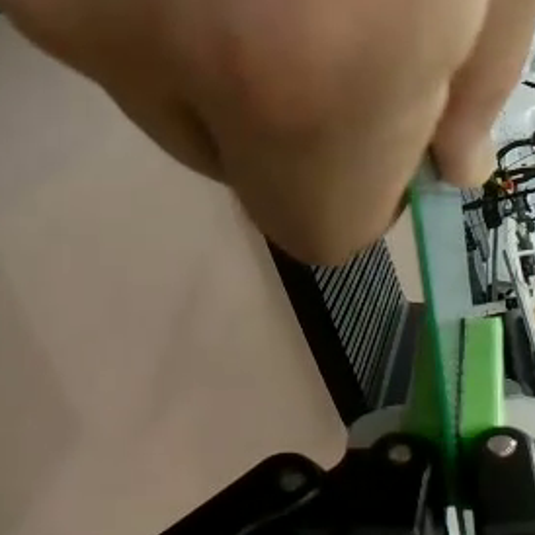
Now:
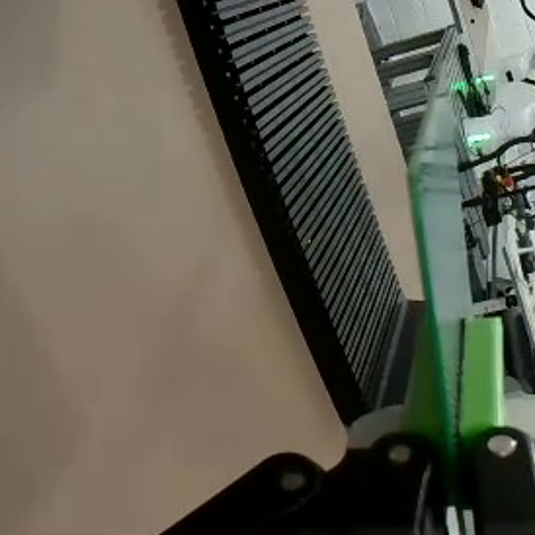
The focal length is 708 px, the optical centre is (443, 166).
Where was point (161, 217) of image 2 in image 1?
[163, 217]
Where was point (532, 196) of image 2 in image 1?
[532, 198]
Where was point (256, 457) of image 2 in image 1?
[256, 458]
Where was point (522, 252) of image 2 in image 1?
[522, 255]
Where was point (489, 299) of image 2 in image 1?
[489, 302]
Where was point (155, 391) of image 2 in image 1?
[157, 390]
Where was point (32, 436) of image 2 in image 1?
[35, 434]
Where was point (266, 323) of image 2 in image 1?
[267, 323]
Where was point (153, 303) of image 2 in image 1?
[155, 303]
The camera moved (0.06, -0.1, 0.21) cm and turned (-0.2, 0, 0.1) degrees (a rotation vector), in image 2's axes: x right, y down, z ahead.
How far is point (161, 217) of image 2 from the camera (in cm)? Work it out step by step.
Match in image 1: (163, 217)
Lens distortion: too large to triangulate
Depth ≈ 34.3 cm
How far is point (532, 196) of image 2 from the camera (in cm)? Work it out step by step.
Match in image 1: (532, 198)
Lens distortion: small
With the camera's turn undone = (532, 198) rotated by (0.2, 0, -0.1) degrees = (532, 195)
Disparity in y = 195 − 196 = -1 px, too small to triangulate
Depth ≈ 259.3 cm
